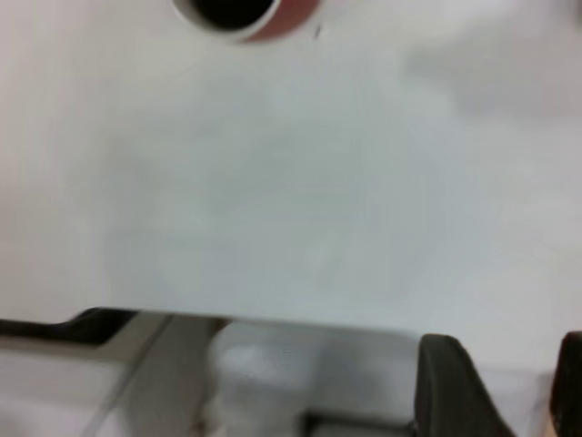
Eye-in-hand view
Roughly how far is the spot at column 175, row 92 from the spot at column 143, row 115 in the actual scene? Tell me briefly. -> Estimated: 4 centimeters.
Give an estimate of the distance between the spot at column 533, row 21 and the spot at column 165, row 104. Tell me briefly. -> roughly 29 centimeters
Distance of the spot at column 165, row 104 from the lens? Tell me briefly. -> Roughly 47 centimeters.
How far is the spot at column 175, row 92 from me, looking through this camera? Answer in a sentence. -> I'd say 46 centimeters.
